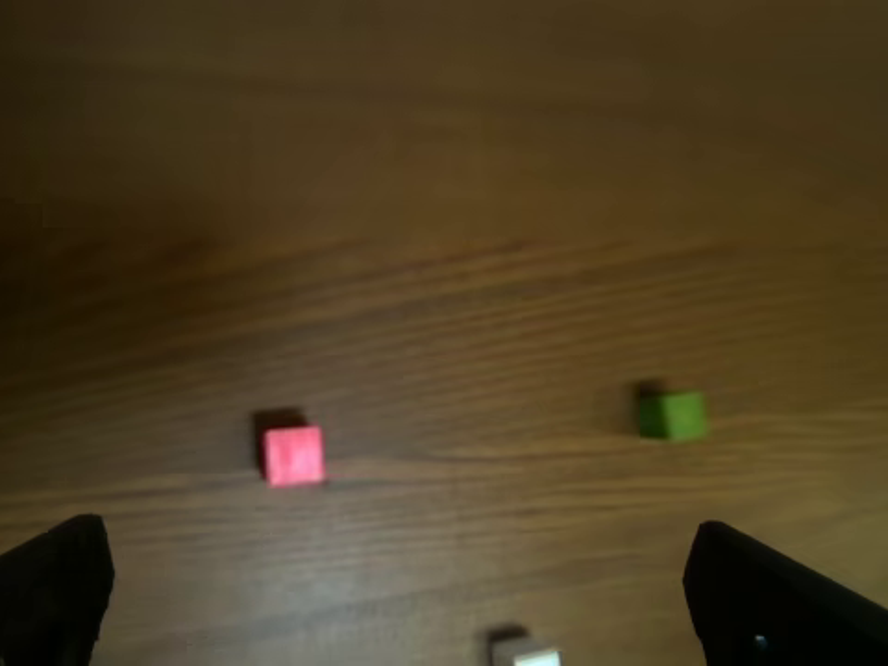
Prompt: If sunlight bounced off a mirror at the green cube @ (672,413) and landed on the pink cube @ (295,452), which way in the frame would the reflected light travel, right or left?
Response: Left

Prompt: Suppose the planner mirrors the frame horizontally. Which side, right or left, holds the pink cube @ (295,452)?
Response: Right

